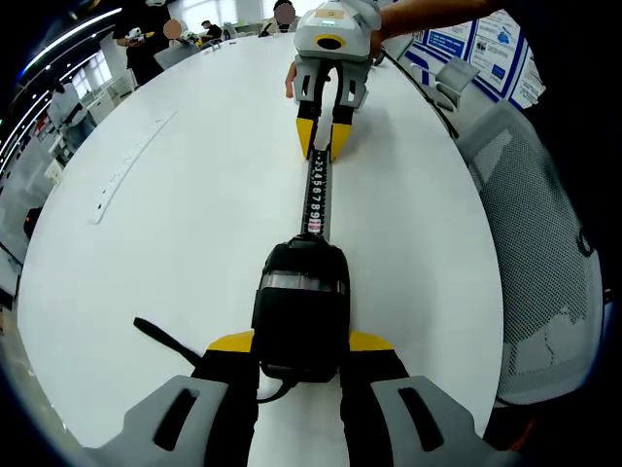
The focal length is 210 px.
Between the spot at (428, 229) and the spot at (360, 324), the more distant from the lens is the spot at (428, 229).
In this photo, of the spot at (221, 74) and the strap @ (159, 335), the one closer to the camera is the strap @ (159, 335).
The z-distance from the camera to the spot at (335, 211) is 0.208 m.
